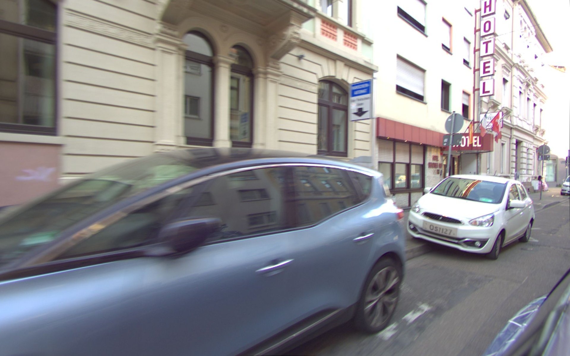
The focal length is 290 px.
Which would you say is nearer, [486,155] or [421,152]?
[421,152]

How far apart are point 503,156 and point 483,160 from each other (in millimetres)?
3916

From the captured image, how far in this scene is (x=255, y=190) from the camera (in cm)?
220

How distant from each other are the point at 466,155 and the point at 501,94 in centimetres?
527

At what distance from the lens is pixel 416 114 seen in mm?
11374

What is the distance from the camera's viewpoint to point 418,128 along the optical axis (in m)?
10.9

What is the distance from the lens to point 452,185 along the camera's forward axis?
293 inches

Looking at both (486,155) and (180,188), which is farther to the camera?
(486,155)

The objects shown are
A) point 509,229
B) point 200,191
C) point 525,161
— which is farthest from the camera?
point 525,161

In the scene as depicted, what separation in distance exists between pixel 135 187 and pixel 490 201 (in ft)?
21.0

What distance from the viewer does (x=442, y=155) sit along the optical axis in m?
12.9

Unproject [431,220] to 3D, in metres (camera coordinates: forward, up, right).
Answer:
(5.71, -0.87, 2.91)

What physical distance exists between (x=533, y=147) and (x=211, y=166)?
3003 cm

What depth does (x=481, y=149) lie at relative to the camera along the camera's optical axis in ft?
45.0

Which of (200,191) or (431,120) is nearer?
(200,191)

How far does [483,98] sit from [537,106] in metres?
14.8

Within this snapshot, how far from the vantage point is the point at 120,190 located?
157 cm

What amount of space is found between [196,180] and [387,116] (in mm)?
9427

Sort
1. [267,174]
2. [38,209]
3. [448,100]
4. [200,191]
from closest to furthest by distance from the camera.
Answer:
[38,209], [267,174], [200,191], [448,100]

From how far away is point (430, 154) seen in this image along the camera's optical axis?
1213 centimetres

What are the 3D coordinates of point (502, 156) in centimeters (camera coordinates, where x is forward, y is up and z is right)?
(1881, 114, 1415)

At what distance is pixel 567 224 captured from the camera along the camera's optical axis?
934cm

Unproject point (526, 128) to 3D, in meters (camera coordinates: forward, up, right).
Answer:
(21.70, 3.26, 18.04)
